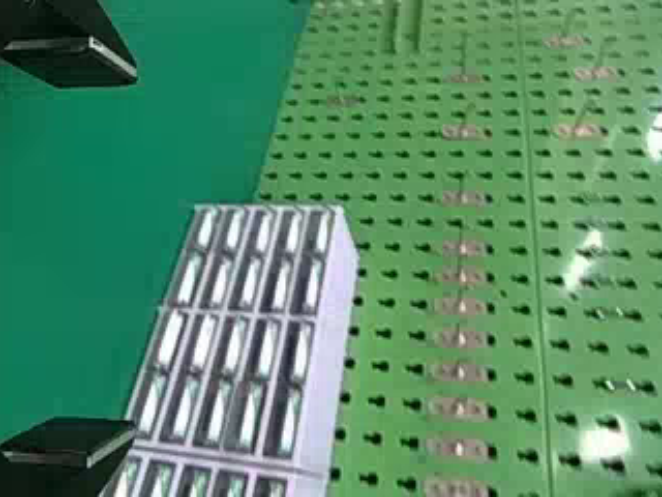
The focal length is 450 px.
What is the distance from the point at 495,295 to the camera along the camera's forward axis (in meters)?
0.662

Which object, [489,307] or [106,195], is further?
[489,307]

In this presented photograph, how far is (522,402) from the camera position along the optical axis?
58.0 centimetres

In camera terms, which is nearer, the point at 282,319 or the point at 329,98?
the point at 282,319

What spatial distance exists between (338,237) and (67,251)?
31.8cm

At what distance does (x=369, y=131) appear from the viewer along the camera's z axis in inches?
34.75

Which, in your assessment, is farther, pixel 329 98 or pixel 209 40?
pixel 329 98

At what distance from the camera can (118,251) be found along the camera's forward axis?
1.722ft

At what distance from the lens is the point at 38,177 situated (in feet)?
1.384

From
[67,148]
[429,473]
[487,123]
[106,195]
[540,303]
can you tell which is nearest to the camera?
[67,148]

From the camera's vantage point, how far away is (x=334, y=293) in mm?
609

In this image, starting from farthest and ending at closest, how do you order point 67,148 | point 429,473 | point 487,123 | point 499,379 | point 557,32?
point 557,32 → point 487,123 → point 499,379 → point 429,473 → point 67,148

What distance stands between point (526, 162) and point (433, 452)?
1.661ft

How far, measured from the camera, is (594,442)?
1.768 ft

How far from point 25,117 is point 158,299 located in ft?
0.873

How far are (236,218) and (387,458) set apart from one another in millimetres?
383

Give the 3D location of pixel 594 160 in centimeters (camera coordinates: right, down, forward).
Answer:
(45.3, -15.1, 74.1)

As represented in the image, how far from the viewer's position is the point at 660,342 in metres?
0.578

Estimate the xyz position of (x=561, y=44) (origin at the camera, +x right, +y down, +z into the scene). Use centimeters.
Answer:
(47.6, -42.0, 89.3)

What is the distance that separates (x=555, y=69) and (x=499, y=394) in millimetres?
654

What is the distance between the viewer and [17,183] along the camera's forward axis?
0.402 metres

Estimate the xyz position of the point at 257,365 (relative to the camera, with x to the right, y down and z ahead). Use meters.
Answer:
(-0.083, 0.134, 0.515)

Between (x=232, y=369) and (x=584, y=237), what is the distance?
0.556 metres
